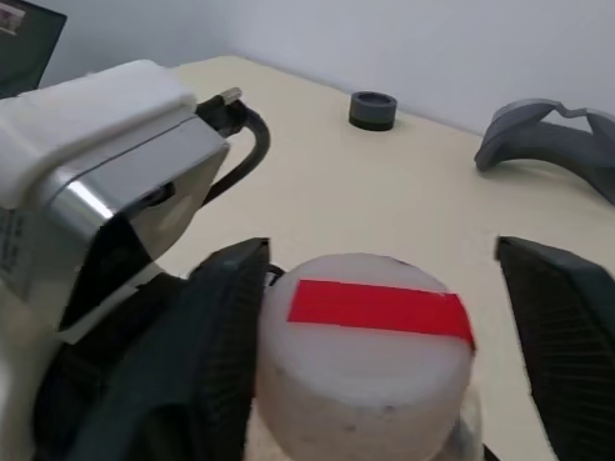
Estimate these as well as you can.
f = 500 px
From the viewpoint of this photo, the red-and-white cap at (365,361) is 86 mm away.
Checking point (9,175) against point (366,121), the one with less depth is point (9,175).
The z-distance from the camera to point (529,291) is 87 mm.
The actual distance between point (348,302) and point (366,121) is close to 575 mm.
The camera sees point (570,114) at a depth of 525 mm.
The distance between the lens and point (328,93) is 755 mm.
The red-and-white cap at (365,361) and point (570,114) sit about 544 mm from each other.
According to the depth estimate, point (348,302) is 95 mm from the camera.
